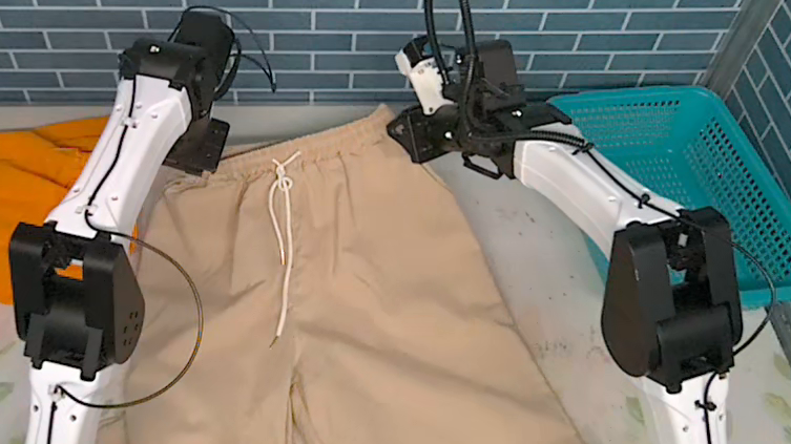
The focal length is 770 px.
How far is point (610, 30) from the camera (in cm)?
117.7
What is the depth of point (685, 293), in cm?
61.1
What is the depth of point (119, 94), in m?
0.717
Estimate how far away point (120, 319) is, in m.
0.644
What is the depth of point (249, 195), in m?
1.013
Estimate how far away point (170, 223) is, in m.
1.061
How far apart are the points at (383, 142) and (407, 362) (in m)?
0.292
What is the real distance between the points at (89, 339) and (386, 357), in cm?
43.0
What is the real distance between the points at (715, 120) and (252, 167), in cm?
66.9
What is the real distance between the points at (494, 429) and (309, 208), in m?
0.360
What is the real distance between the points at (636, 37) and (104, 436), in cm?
94.0
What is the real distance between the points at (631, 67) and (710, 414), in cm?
72.9
